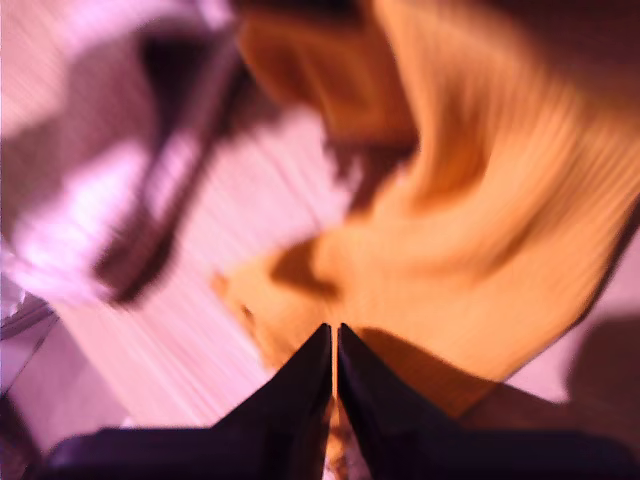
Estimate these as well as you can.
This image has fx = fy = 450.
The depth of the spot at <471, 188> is 12.1 centimetres.
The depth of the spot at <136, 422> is 17.2 centimetres.
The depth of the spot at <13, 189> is 25.1 centimetres.
